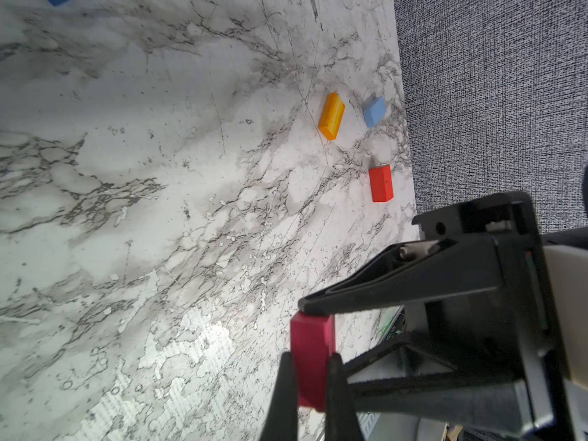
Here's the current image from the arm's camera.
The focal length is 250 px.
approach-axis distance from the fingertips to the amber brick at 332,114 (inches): 12.6
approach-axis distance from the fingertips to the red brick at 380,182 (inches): 14.7
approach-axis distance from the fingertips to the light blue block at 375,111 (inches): 16.5
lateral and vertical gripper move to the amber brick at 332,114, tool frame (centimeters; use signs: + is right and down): +3.9, -6.3
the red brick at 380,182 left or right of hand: right
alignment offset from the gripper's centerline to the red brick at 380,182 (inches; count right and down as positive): +5.4, +1.9
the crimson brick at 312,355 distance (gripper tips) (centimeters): 0.6
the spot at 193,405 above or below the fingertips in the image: below
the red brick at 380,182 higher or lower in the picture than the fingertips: higher
